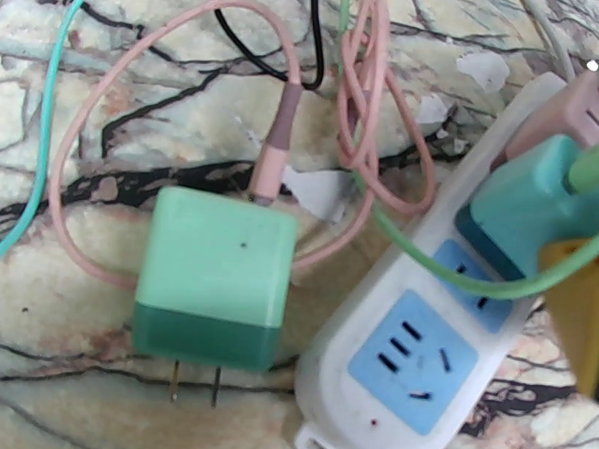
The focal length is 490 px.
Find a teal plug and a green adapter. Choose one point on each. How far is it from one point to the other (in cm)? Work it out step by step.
Teal plug: at (526, 208), depth: about 13.0 cm
Green adapter: at (213, 284), depth: about 12.5 cm
Difference in the image plane: about 8.7 cm
Depth difference = 13.0 - 12.5 = 0.5 cm
Straight-line distance = sqrt(difference in the image plane^2 + depth difference^2) = sqrt(8.7^2 + 0.5^2) = 8.7 cm
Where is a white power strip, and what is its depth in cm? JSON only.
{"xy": [392, 375], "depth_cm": 14.1}
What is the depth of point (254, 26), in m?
0.178
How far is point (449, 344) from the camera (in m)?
0.151
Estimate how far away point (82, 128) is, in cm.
14.3
